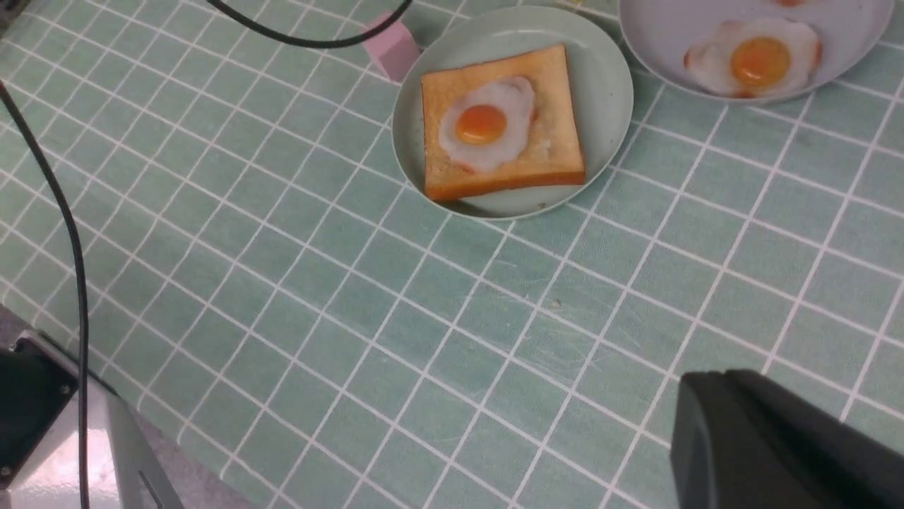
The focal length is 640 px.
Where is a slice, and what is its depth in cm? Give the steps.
Location: (547, 165)
Edges: (424, 132), (573, 114)
Span in pixels = √((573 − 424)² + (132 − 114)²) = 150 px
Physical span ≈ 11.4 cm
Distance from the camera = focal length × physical span ÷ span in pixels = 640 × 11.4 ÷ 150 = 48.6 cm
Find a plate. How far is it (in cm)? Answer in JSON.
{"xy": [667, 25], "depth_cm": 49.5}
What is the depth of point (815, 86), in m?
0.430
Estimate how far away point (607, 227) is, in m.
0.456
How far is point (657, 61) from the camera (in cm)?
48.4
